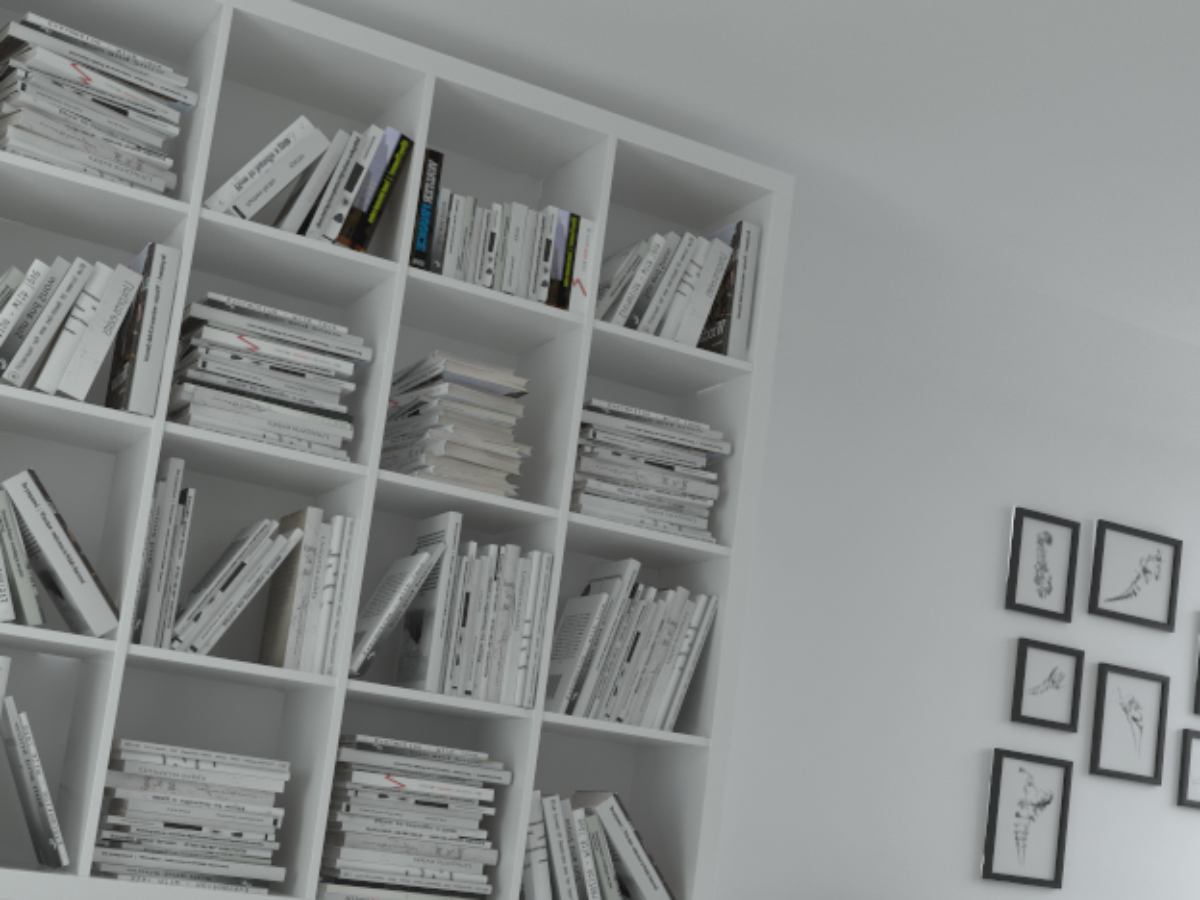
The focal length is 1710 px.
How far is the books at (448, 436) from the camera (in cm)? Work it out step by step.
Edge pixels: (387, 440), (529, 455)
Real size ≈ 27.2 cm
Size in the image = √((529 - 387)² + (455 - 440)²) = 143 px
Depth = focal length · real size / size in the image = 1710 · 27.2 / 143 = 325.3 cm
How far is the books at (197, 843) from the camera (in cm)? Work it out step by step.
Edge pixels: (98, 833), (276, 851)
Real size ≈ 31.0 cm
Size in the image = √((276 - 98)² + (851 - 833)²) = 179 px
Depth = focal length · real size / size in the image = 1710 · 31.0 / 179 = 296.1 cm
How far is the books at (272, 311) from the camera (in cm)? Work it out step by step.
Edge pixels: (202, 297), (348, 333)
Real size ≈ 27.1 cm
Size in the image = √((348 - 202)² + (333 - 297)²) = 150 px
Depth = focal length · real size / size in the image = 1710 · 27.1 / 150 = 308.9 cm
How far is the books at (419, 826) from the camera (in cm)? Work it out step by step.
Edge pixels: (333, 821), (487, 832)
Real size ≈ 28.4 cm
Size in the image = √((487 - 333)² + (832 - 821)²) = 154 px
Depth = focal length · real size / size in the image = 1710 · 28.4 / 154 = 315.4 cm
